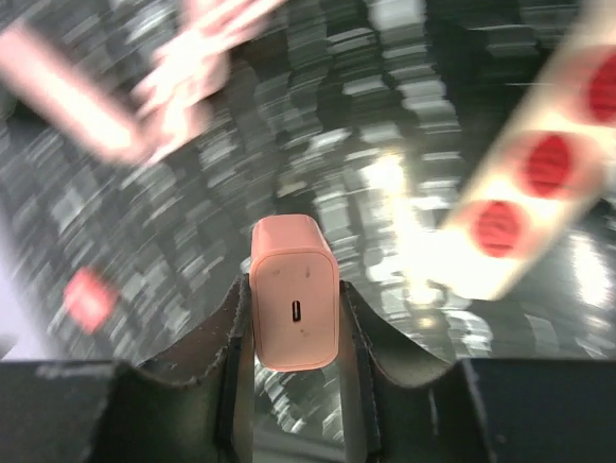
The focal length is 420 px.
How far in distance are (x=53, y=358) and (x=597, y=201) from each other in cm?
80.4

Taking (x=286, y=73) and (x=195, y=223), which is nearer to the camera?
(x=286, y=73)

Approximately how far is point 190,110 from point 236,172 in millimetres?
64

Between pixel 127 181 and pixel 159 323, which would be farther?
pixel 159 323

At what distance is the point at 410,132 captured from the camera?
28.1cm

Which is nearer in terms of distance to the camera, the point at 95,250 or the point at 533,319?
the point at 533,319

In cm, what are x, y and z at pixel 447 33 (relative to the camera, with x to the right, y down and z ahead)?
(8.4, -11.9, 25.1)

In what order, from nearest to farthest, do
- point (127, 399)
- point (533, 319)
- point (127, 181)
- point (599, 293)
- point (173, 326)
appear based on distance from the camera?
1. point (127, 399)
2. point (599, 293)
3. point (533, 319)
4. point (127, 181)
5. point (173, 326)

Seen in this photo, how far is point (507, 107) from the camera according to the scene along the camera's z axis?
0.248 m

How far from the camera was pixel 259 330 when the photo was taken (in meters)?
0.110

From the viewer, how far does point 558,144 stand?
0.216 m

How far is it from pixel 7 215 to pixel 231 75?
489 mm

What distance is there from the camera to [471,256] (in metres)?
0.257

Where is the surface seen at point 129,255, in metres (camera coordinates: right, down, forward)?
(-0.212, 0.028, 0.490)

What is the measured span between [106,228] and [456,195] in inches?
16.05

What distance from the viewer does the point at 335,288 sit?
0.126m

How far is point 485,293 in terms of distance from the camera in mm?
261

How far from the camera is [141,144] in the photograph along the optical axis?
0.392 m

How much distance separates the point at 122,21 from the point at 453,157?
319 millimetres

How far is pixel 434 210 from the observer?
29.1cm

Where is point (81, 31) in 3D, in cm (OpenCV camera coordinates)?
(-22.5, -19.8, 40.8)

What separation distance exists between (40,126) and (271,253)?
46.8 cm

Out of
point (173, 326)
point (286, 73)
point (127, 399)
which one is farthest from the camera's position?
point (173, 326)
